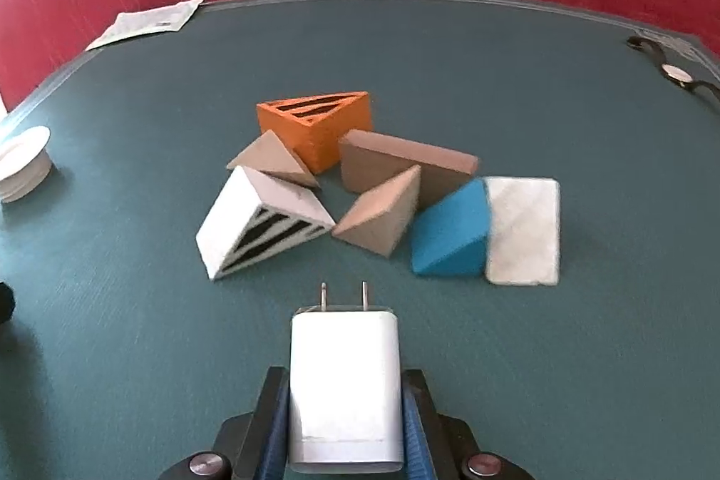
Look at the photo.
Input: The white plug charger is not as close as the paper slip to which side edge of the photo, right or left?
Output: Left.
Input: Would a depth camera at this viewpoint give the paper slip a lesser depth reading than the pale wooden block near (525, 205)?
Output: No.
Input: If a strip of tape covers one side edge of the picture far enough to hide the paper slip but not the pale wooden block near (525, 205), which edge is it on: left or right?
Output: Left.
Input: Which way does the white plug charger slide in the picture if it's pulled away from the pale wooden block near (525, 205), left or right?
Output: Left.
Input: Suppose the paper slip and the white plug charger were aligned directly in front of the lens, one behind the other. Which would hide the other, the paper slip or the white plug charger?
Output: The white plug charger.
